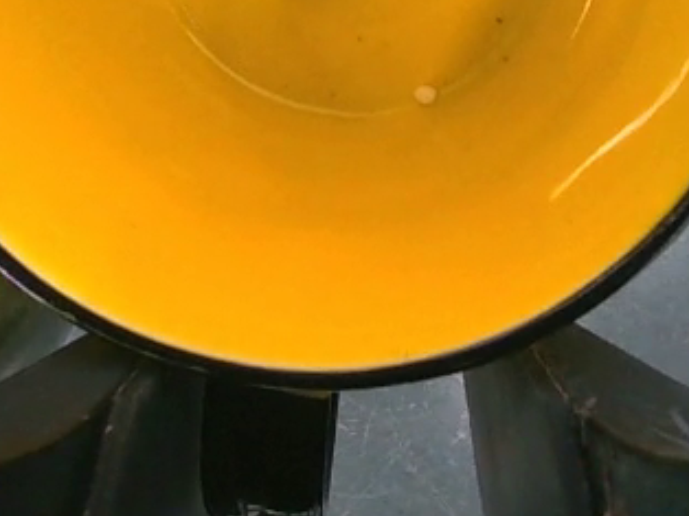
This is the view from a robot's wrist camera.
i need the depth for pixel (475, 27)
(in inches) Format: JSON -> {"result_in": 5.3}
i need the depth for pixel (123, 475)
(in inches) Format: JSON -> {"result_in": 3.3}
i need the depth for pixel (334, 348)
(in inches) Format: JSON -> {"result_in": 3.5}
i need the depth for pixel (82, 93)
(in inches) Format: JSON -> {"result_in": 3.9}
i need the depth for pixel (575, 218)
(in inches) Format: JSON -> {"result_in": 3.6}
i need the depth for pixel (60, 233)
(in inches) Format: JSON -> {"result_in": 3.4}
